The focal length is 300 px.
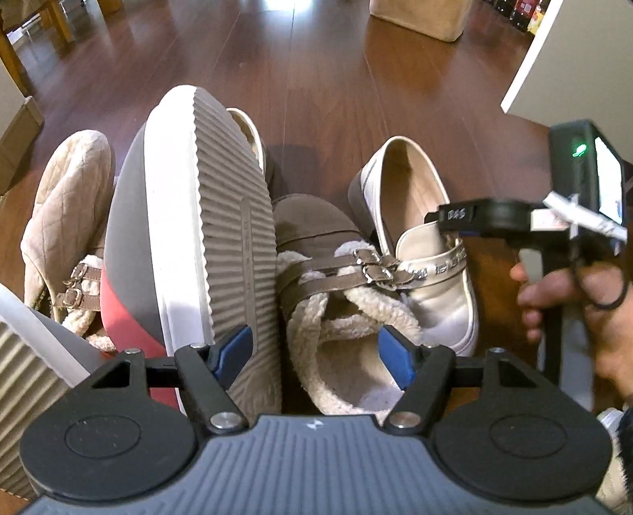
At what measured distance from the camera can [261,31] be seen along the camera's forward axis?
1.668 feet

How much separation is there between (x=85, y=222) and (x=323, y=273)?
0.24m

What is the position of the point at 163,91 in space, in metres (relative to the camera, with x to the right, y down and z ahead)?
(-0.262, -0.284, 0.421)

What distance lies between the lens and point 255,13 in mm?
554

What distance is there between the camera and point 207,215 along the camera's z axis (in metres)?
0.14

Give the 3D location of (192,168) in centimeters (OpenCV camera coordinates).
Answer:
(-6.0, -4.3, 13.6)

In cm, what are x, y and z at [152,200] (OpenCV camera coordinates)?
(-7.8, -2.7, 13.0)

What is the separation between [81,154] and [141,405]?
11.26 inches

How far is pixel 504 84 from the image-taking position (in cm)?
49.5

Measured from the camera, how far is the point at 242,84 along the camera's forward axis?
1.400 feet

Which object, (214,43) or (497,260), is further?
(214,43)

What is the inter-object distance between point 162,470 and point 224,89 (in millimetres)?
503

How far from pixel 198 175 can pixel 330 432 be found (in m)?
0.13

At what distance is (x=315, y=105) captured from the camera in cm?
41.0

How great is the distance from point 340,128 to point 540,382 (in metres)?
0.39

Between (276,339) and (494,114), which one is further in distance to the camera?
(494,114)

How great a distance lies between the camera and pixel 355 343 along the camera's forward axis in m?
0.21

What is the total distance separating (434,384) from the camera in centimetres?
7.4

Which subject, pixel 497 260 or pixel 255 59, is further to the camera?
pixel 255 59

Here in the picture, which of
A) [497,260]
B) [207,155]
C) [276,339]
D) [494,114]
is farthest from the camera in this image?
[494,114]

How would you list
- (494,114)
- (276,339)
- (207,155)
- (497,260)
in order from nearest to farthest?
(207,155)
(276,339)
(497,260)
(494,114)

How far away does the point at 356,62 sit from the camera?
1.530 feet

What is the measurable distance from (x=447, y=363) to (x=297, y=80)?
476 millimetres
